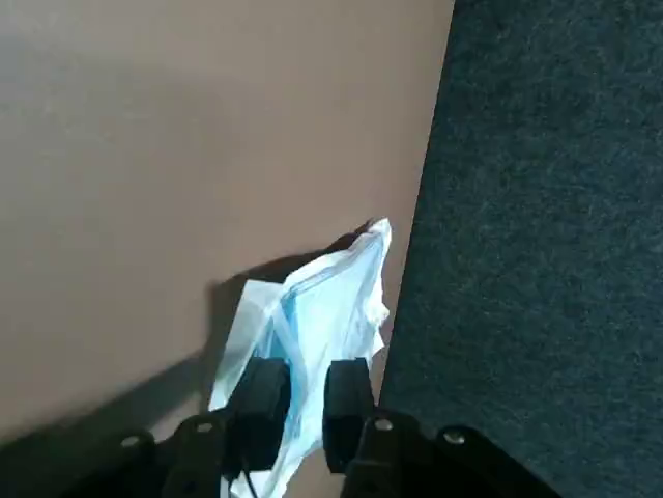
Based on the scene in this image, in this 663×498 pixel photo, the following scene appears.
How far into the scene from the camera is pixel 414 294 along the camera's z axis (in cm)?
69.5

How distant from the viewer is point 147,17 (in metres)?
0.11

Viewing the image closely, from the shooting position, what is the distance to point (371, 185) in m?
0.36

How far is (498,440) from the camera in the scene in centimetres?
69.8

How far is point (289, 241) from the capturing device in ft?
0.76

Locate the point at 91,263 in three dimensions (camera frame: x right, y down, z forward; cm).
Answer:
(-7.0, 0.3, 11.4)

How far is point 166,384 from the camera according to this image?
6.23 inches

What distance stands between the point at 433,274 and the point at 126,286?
0.59m

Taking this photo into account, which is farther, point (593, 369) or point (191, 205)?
point (593, 369)

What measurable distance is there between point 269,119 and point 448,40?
0.51 m

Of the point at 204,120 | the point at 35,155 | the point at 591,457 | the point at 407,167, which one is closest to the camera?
the point at 35,155

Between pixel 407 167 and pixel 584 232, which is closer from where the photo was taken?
pixel 407 167

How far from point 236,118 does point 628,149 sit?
0.58m

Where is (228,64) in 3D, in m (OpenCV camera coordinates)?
(-0.040, -0.070, 0.149)

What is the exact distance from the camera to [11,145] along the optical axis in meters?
0.09

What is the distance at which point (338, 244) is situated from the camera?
31.4 centimetres

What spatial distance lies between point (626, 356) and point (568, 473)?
230 mm

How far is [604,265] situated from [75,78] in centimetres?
66.4

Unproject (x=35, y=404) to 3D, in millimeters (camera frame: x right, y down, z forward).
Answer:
(-82, 41, 108)

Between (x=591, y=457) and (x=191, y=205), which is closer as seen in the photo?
(x=191, y=205)

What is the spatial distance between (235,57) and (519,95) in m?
0.54

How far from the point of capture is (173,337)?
0.511 ft

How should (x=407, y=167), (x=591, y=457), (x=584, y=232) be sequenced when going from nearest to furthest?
(x=407, y=167), (x=584, y=232), (x=591, y=457)
